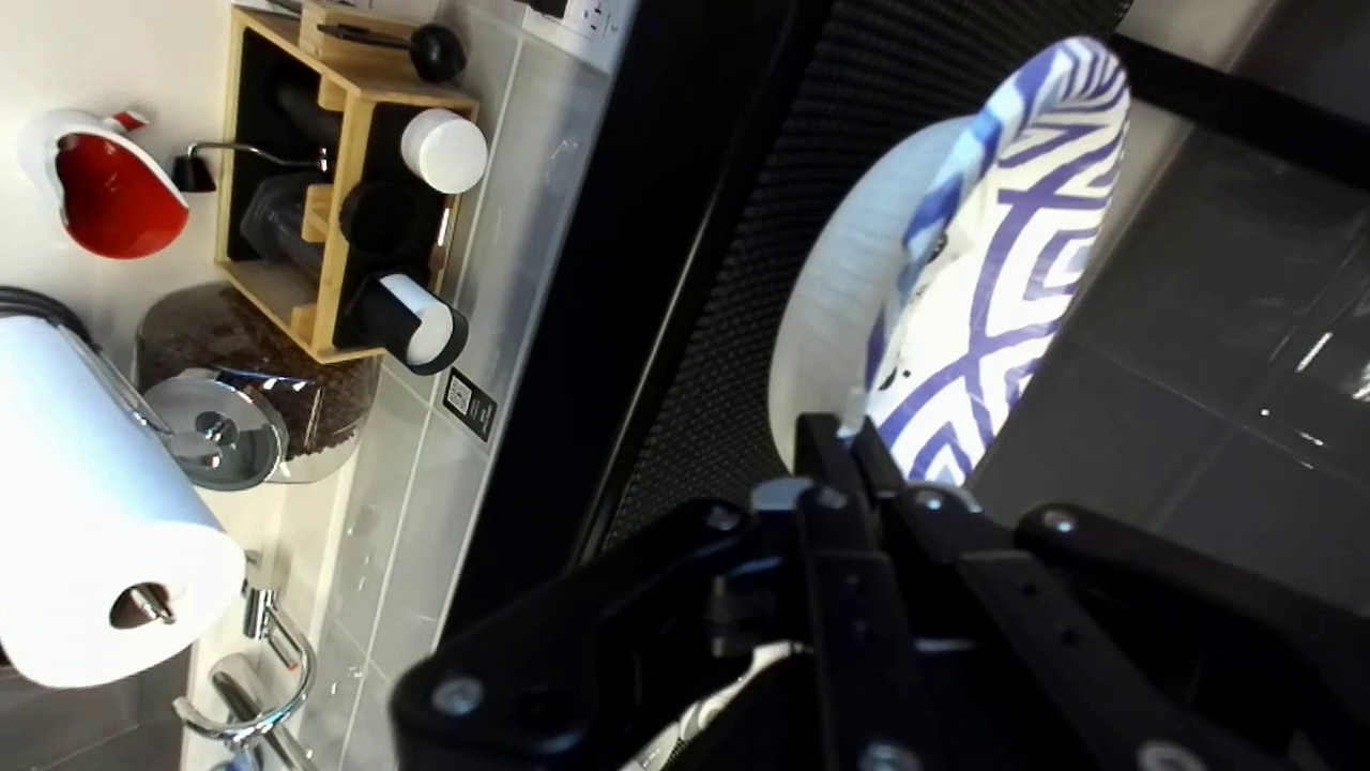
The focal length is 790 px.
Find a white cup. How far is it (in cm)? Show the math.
Position in the image: (444, 151)
Opposite edges: (424, 180), (465, 120)
Span in the image = sqrt((465 - 424)^2 + (180 - 120)^2) = 73 px
Actual span: about 6.2 cm
Depth = focal length * actual span / span in the image = 790 * 6.2 / 73 = 67.1 cm
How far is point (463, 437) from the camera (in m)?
0.84
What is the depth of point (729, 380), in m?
0.29
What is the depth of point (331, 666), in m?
1.08
